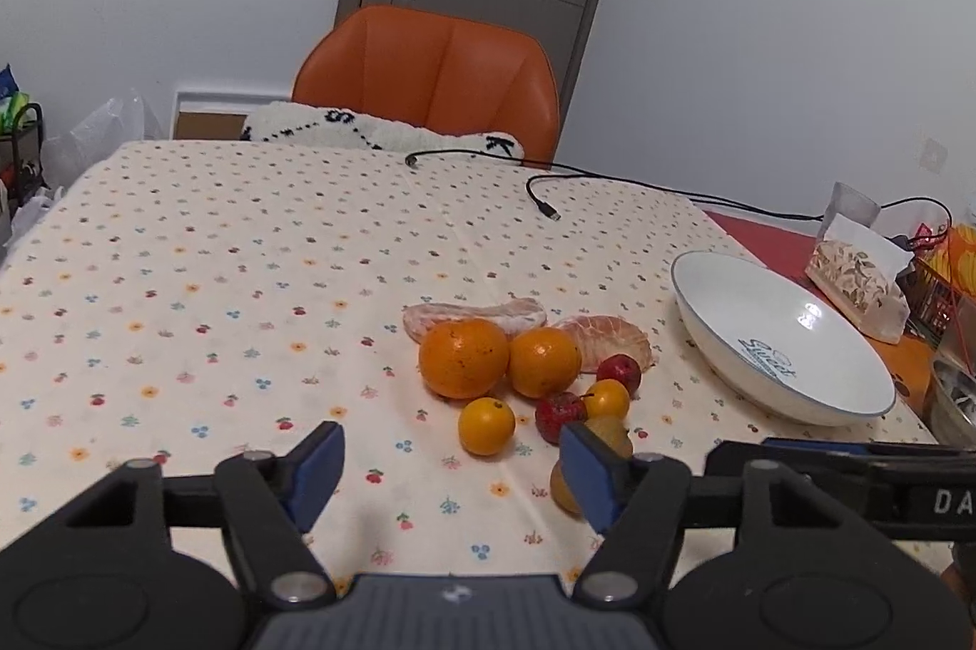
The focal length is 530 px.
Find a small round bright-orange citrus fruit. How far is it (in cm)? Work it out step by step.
Location: (486, 422)
Endpoints: (486, 397), (486, 455)
Size in pixels = 455 - 397 = 58 px
Actual size ≈ 2.6 cm
Depth = focal length * actual size / size in pixels = 530 * 2.6 / 58 = 23.8 cm
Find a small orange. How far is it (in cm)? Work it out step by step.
Location: (546, 358)
Endpoints: (509, 362), (581, 362)
Size in pixels = 581 - 509 = 72 px
Actual size ≈ 3.7 cm
Depth = focal length * actual size / size in pixels = 530 * 3.7 / 72 = 27.2 cm
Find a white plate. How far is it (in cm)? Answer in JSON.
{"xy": [768, 336], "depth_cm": 38.1}
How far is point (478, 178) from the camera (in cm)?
55.3
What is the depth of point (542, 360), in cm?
25.4
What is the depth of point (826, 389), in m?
0.33
